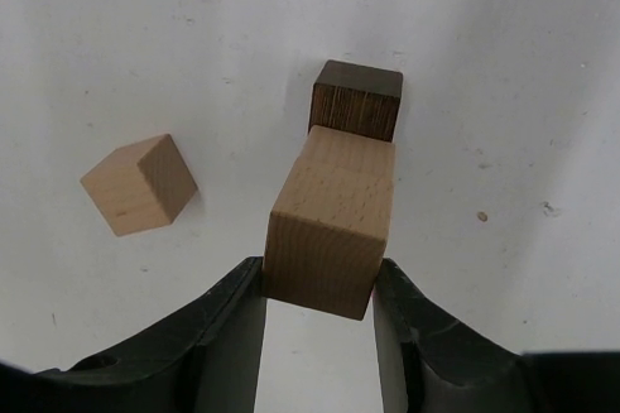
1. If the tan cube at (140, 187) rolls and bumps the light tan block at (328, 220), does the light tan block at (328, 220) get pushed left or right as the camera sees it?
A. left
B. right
B
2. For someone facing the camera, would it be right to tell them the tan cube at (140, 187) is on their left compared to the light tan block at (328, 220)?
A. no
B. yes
A
